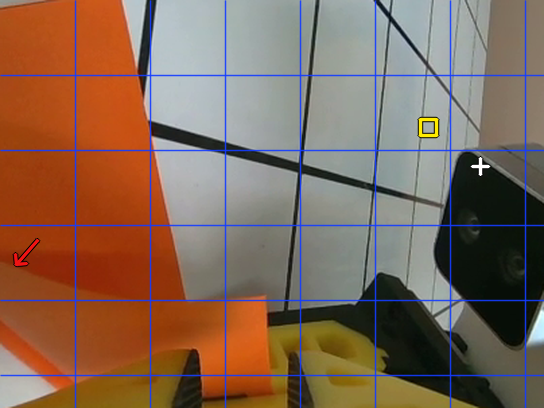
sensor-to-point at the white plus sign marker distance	145 millimetres.
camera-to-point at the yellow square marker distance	418 millimetres.
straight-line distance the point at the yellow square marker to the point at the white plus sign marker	285 millimetres.
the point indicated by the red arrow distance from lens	106 millimetres.
